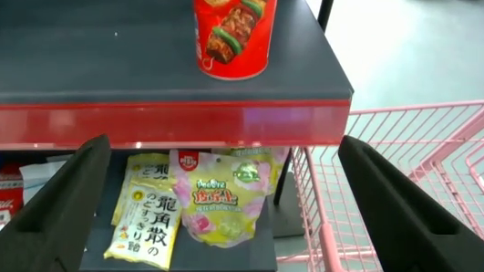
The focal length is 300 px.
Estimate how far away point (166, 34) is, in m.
0.322
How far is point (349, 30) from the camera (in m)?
2.136
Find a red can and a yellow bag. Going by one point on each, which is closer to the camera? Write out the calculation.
Red can: pixel (234, 13), depth ≈ 21.5 cm
Yellow bag: pixel (145, 232), depth ≈ 60.9 cm
Comparison: 21.5 < 60.9
Closer: red can
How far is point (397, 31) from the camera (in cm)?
212.4
